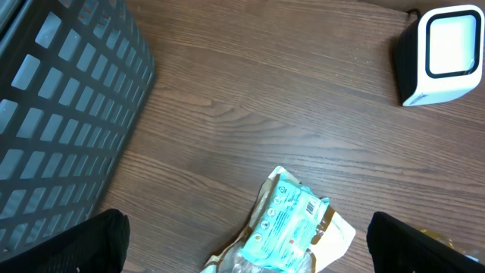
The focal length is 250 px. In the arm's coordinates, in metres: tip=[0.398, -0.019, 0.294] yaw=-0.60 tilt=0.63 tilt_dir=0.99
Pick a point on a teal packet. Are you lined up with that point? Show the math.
Teal packet: at (276, 245)
Going straight down, the gripper lands at: (245, 191)
Gap right in the image ≈ 0.042 m
Gap up in the image ≈ -0.069 m
Image right, in the arm's axes = (cos(yaw), sin(yaw)) = (cos(-0.60), sin(-0.60)) = (0.825, -0.565)
Image up, in the arm's axes = (-sin(yaw), cos(yaw)) = (0.565, 0.825)
Move = gap right × image right + gap up × image up = 0.042 × (0.825, -0.565) + (-0.069) × (0.565, 0.825) = (-0.004, -0.081) m
Goal = tip + move = (0.398, -0.019) + (-0.004, -0.081) = (0.394, -0.100) m
Length of the move = √((-0.004)² + (-0.081)²) = 0.081 m
Lined up (within 0.02 m)? 0.081 ≥ 0.02, so no
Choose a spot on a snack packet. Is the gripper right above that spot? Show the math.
Snack packet: at (297, 235)
Going straight down, the gripper lands at: (245, 191)
Gap right in the image ≈ 0.071 m
Gap up in the image ≈ -0.056 m
Image right, in the arm's axes = (cos(yaw), sin(yaw)) = (cos(-0.60), sin(-0.60)) = (0.825, -0.565)
Image up, in the arm's axes = (-sin(yaw), cos(yaw)) = (0.565, 0.825)
Move = gap right × image right + gap up × image up = 0.071 × (0.825, -0.565) + (-0.056) × (0.565, 0.825) = (0.027, -0.086) m
Goal = tip + move = (0.398, -0.019) + (0.027, -0.086) = (0.425, -0.105) m
Length of the move = √(0.027² + (-0.086)²) = 0.090 m
Lined up (within 0.02 m)? 0.090 ≥ 0.02, so no
